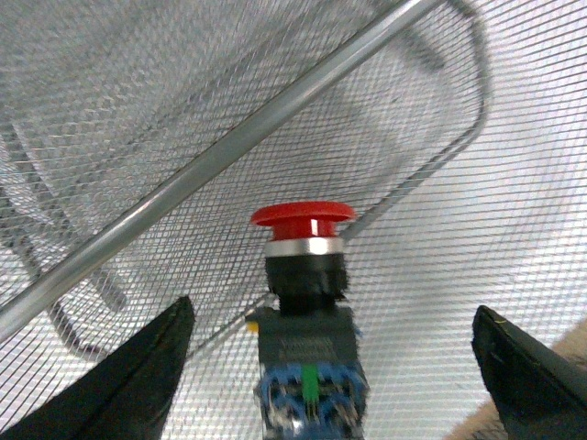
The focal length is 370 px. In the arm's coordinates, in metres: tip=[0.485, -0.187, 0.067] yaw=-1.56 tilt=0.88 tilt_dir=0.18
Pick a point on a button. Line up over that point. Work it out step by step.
Button: at (305, 303)
Spot straight below the gripper: (325, 302)
Gap right in the image: about -0.005 m
Gap up in the image: about 0.000 m
Image right, in the arm's axes = (cos(yaw), sin(yaw)) = (cos(-1.56), sin(-1.56)) = (0.011, -1.000)
Image up, in the arm's axes = (-sin(yaw), cos(yaw)) = (1.000, 0.011)
Move = gap right * image right + gap up * image up = -0.005 * (0.011, -1.000) + 0.000 * (1.000, 0.011) = (0.000, 0.005) m
New position = tip + move = (0.485, -0.187) + (0.000, 0.005) = (0.485, -0.182) m
Length of the move = sqrt(0.000^2 + 0.005^2) = 0.005 m
Lined up before the move (within 0.02 m)? 0.005 < 0.02, so yes
